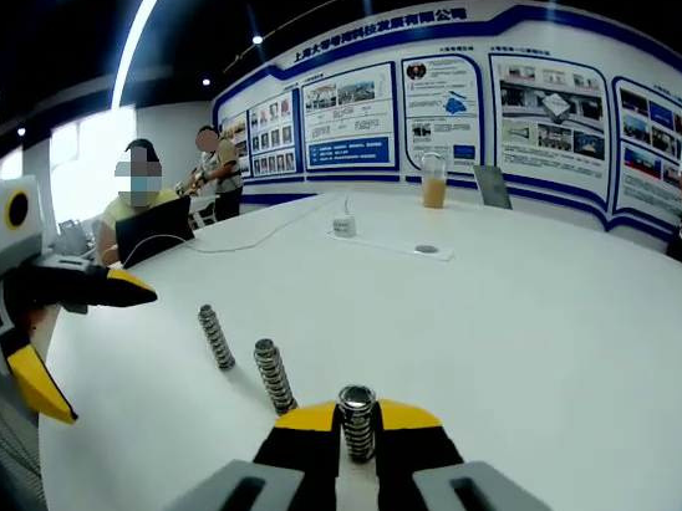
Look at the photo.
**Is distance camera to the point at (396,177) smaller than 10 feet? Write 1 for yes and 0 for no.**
1

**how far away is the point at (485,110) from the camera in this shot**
About 5.1 feet

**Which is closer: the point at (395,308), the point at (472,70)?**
The point at (395,308)

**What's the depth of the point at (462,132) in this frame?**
About 5.7 feet

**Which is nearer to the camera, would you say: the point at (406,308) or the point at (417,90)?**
The point at (406,308)

